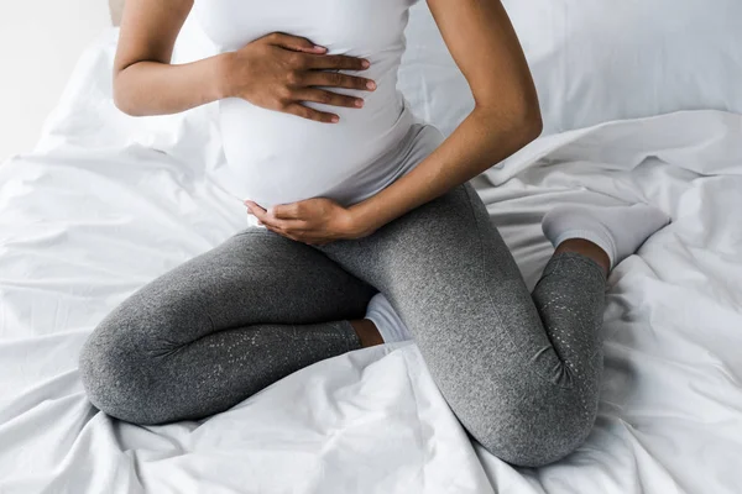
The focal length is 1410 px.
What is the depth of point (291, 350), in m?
1.965
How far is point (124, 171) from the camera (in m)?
2.522
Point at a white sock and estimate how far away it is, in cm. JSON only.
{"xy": [605, 226], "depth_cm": 218.8}
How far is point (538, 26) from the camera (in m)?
2.525
